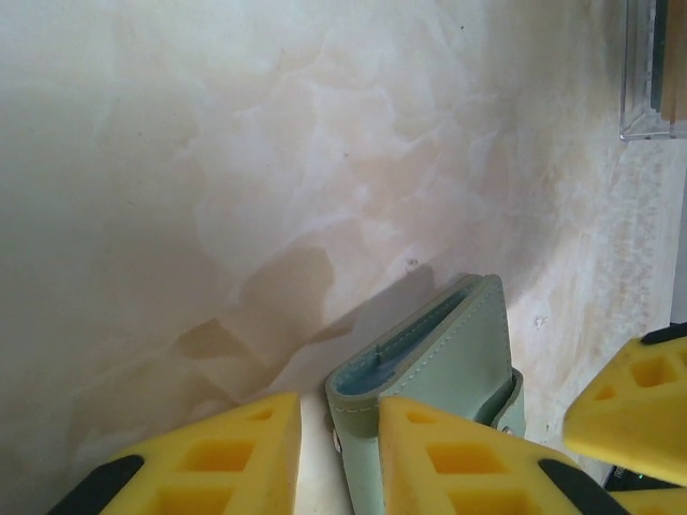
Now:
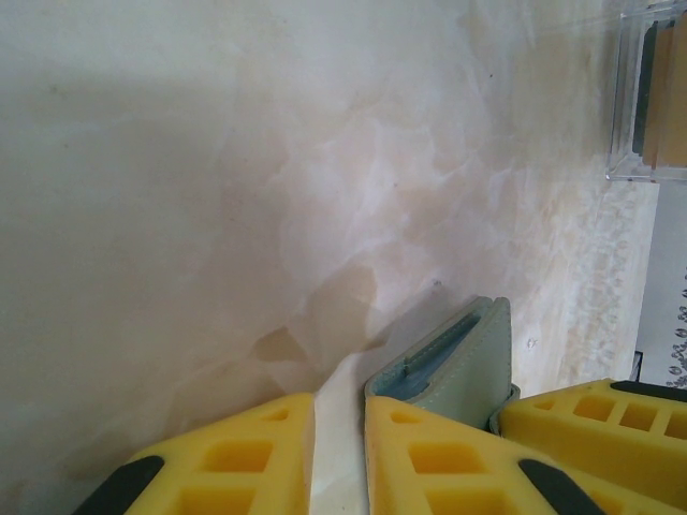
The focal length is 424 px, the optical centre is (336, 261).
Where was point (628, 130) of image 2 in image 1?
[644, 85]
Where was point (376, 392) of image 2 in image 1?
[340, 385]
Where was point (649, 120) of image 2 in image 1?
[667, 70]
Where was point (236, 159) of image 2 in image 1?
[126, 133]
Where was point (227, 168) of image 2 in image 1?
[114, 144]
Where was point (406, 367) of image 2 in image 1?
[378, 356]
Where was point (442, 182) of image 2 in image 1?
[409, 150]
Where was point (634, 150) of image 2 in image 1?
[652, 106]
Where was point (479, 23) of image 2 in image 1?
out of view
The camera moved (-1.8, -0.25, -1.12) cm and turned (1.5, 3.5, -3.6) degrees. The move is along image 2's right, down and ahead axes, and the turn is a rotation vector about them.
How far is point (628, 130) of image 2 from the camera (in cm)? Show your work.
Match in image 1: (644, 85)
Lens distortion: small
Corrected for the turn = (644, 85) rotated by (-1.5, -3.5, 3.6) degrees = (613, 123)
Parallax in x = 613 − 628 = -15 px
Pixels from centre = 613 − 336 = 277 px
Depth = (focal length × move right − pixels from centre × move ahead) / parallax = (424 × (-1.8) − 277 × (-1.12)) / (-15) = (-763.2 − (-310.24)) / (-15) = -452.96 / (-15) = 30.2 cm
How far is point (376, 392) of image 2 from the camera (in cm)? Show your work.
Match in image 1: (340, 385)
Lens distortion: small
Corrected for the turn = (340, 385) rotated by (-1.5, -3.5, 3.6) degrees = (306, 397)
Parallax in x = 306 − 376 = -70 px
Pixels from centre = 306 − 336 = -30 px
Depth = (focal length × move right − pixels from centre × move ahead) / parallax = (424 × (-1.8) − (-30) × (-1.12)) / (-70) = (-763.2 − 33.6) / (-70) = -796.8 / (-70) = 11.4 cm
